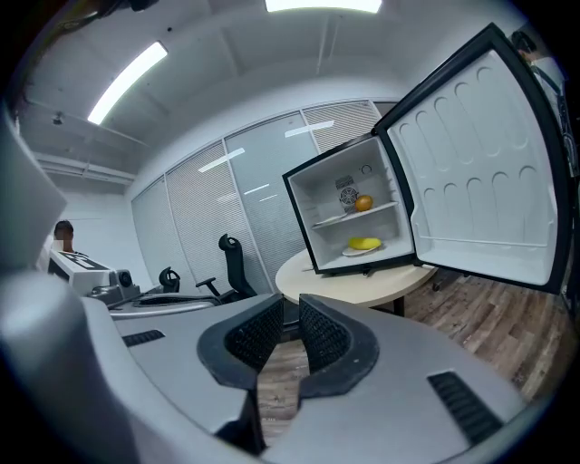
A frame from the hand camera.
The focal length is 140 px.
What's the straight distance from the fridge shelf at (372, 210) over to the banana at (365, 243)? No need to be exact.
=> Somewhere around 14 cm.
Depth check: is the fridge shelf at (372, 210) in front of the banana at (365, 243) from the camera's point of view?
=> yes
Please determine whether the plate at (348, 251) is closer to the camera than the round tabletop at (363, 280).
=> no
